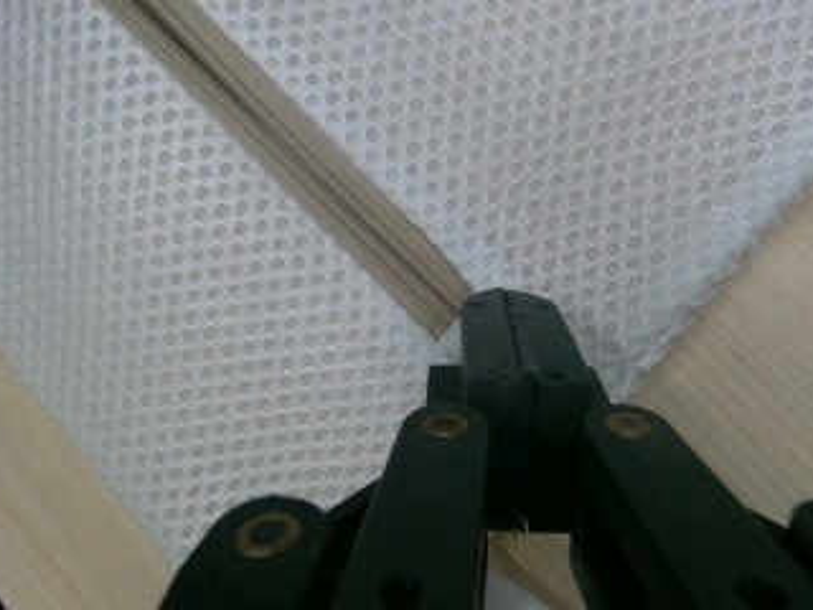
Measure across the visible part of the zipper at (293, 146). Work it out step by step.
Real size ≈ 1.5 cm
Endpoints: (269, 171), (316, 124)
Apparent size = √((316 - 269)² + (171 - 124)²) = 66 px
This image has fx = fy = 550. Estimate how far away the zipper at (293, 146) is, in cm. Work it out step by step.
Depth = focal length × real size / apparent size = 550 × 1.5 / 66 = 12.5 cm
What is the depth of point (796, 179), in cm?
10.7
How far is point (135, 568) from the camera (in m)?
0.120
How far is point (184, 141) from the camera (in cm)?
12.5
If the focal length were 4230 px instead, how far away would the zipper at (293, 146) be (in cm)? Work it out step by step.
Depth = focal length × real size / apparent size = 4230 × 1.5 / 66 = 96.1 cm
